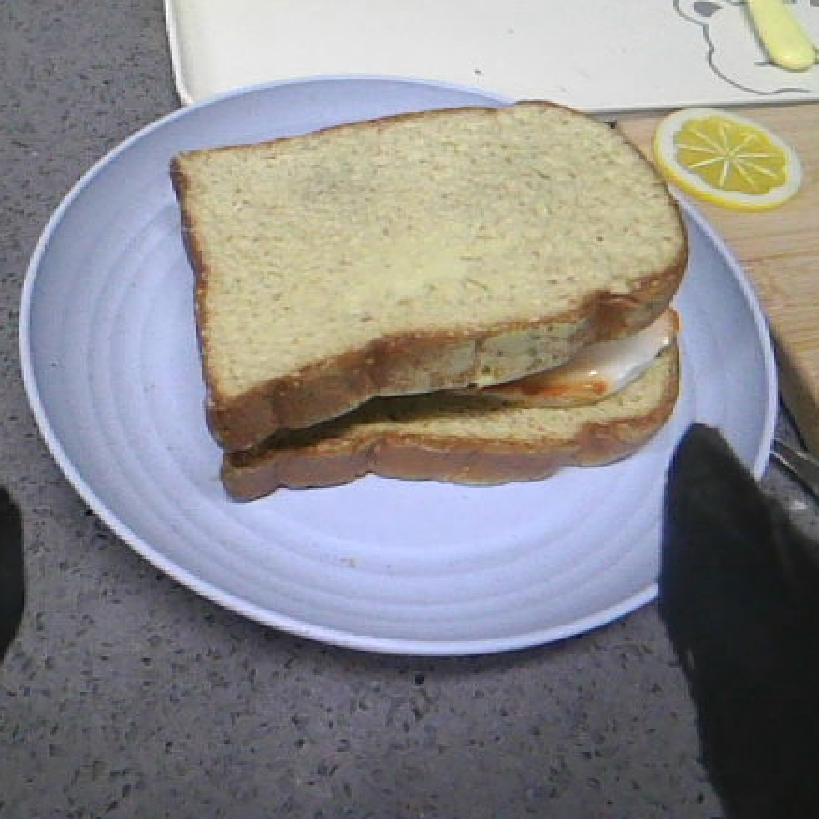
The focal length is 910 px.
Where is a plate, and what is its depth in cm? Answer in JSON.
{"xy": [371, 565], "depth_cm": 24.7}
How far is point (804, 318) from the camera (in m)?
0.307
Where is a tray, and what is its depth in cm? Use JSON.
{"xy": [603, 19], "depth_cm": 45.3}
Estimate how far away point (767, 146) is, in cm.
36.5
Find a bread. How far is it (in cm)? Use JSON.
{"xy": [429, 249], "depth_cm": 25.3}
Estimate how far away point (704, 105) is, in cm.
38.5
